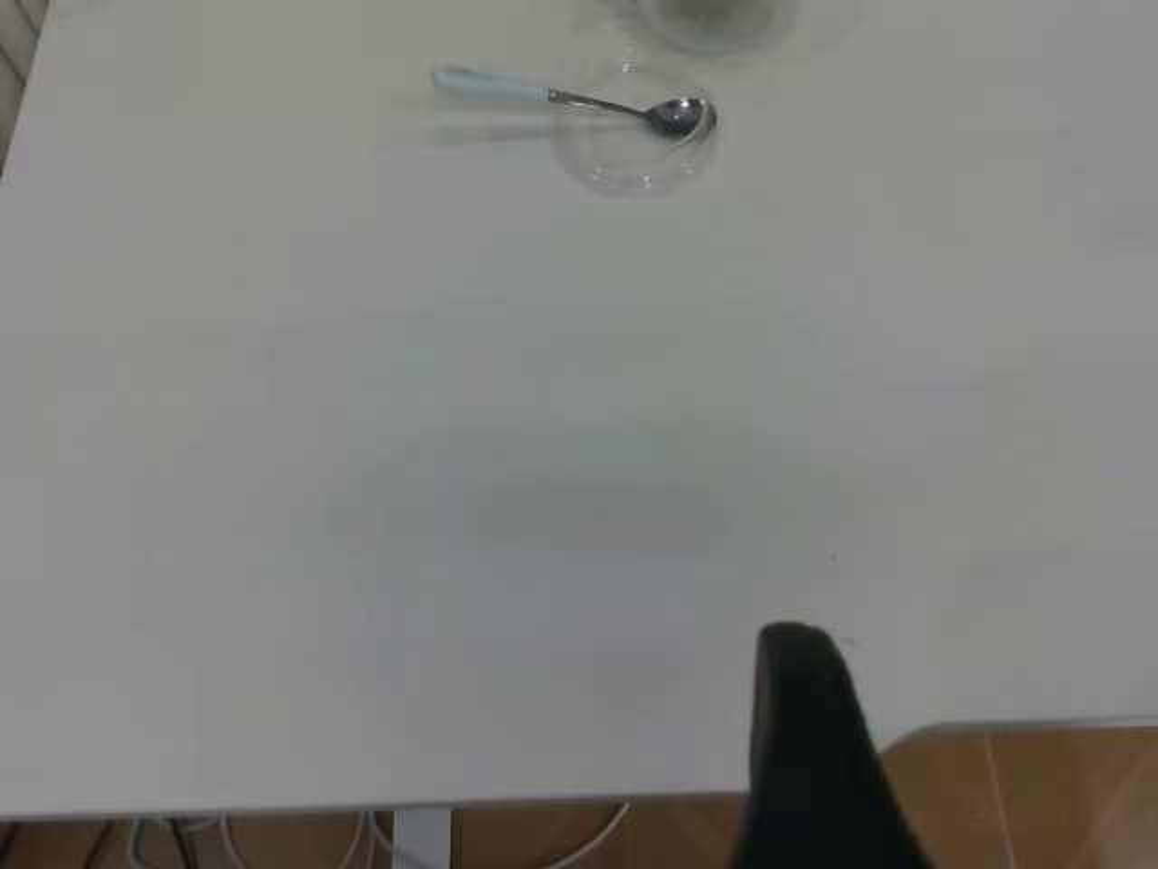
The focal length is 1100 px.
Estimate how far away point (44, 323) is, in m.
0.544
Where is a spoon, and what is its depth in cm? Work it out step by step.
Location: (677, 116)
Edge pixels: (435, 84), (715, 121)
Size in pixels = sqrt((715 - 435)^2 + (121 - 84)^2) = 282 px
Real size ≈ 15.1 cm
Distance from the camera = focal length * real size / size in pixels = 1100 * 15.1 / 282 = 58.9 cm
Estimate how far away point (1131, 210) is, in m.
0.558
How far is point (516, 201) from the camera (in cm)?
57.1
